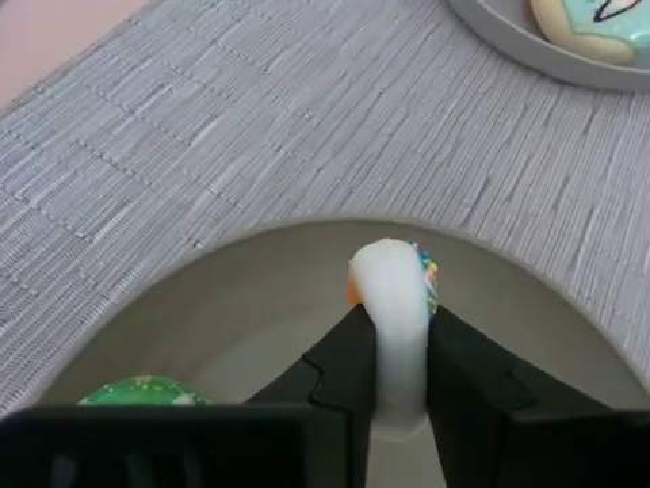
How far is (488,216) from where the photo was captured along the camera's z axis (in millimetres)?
187

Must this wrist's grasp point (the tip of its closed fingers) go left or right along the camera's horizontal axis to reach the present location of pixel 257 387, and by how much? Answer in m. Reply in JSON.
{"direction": "left", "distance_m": 0.041}

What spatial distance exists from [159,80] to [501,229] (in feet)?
0.55

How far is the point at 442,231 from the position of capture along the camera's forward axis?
6.05 inches

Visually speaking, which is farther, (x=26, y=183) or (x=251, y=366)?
(x=26, y=183)

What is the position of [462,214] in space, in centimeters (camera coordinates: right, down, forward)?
(6.0, -1.3, 18.7)

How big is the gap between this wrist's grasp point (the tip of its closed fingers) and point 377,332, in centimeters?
2.0

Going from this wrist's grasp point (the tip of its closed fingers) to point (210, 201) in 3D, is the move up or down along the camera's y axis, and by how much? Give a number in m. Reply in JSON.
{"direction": "up", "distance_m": 0.037}

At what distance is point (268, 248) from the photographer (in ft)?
0.49

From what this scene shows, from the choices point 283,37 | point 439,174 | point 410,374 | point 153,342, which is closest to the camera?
point 410,374

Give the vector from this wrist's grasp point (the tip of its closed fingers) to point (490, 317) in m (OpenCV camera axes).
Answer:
(0.042, 0.007, 0.048)

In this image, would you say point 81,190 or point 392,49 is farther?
point 392,49

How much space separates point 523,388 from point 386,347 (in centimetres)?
3.2

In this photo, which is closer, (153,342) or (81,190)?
(153,342)

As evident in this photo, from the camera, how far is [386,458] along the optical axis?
13.8 cm

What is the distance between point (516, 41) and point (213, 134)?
0.16 meters

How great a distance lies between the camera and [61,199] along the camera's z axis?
175 millimetres

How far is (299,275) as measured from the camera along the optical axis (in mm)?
157

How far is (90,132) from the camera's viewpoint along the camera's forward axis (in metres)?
0.19

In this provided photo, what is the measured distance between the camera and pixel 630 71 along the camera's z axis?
20.6 cm

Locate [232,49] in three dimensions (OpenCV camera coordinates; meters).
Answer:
(-0.044, -0.094, 0.217)

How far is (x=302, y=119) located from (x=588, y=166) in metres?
0.14

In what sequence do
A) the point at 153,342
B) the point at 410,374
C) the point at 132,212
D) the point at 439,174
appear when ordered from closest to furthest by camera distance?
the point at 410,374, the point at 153,342, the point at 132,212, the point at 439,174

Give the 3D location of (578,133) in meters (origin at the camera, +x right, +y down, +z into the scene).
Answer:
(0.130, -0.056, 0.214)

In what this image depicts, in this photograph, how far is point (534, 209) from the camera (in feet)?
0.63

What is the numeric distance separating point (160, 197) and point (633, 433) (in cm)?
17.4

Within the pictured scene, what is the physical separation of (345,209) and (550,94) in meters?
0.14
